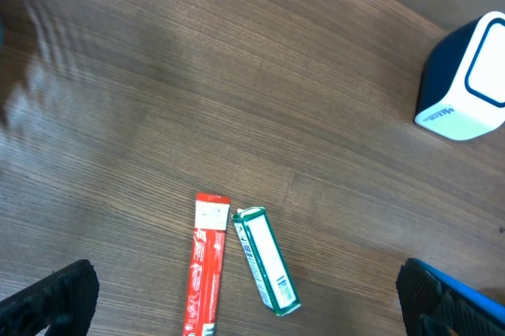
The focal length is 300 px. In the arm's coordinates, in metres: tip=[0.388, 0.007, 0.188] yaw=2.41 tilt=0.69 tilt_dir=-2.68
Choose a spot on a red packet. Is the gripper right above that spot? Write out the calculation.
Red packet: pixel (212, 206)
Going straight down, the gripper lands at: (186, 240)
Offset right in the image ≈ 0.022 m
Offset up in the image ≈ 0.031 m
Image right, in the arm's axes = (cos(yaw), sin(yaw)) = (cos(2.41), sin(2.41)) = (-0.744, 0.668)
Image up, in the arm's axes = (-sin(yaw), cos(yaw)) = (-0.668, -0.744)
Move = offset right * image right + offset up * image up = 0.022 * (-0.744, 0.668) + 0.031 * (-0.668, -0.744) = (-0.037, -0.008) m
Goal = tip + move = (0.388, 0.007) + (-0.037, -0.008) = (0.351, -0.001) m
Distance to move = sqrt((-0.037)^2 + (-0.008)^2) = 0.038 m
Lined up (within 0.02 m)? 0.038 >= 0.02, so no
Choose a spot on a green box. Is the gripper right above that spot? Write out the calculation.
Green box: pixel (274, 283)
Going straight down, the gripper lands at: (186, 240)
Offset right in the image ≈ 0.074 m
Offset up in the image ≈ -0.036 m
Image right, in the arm's axes = (cos(yaw), sin(yaw)) = (cos(2.41), sin(2.41)) = (-0.744, 0.668)
Image up, in the arm's axes = (-sin(yaw), cos(yaw)) = (-0.668, -0.744)
Move = offset right * image right + offset up * image up = 0.074 * (-0.744, 0.668) + (-0.036) * (-0.668, -0.744) = (-0.031, 0.076) m
Goal = tip + move = (0.388, 0.007) + (-0.031, 0.076) = (0.357, 0.083) m
Distance to move = sqrt((-0.031)^2 + 0.076^2) = 0.082 m
Lined up (within 0.02 m)? 0.082 >= 0.02, so no
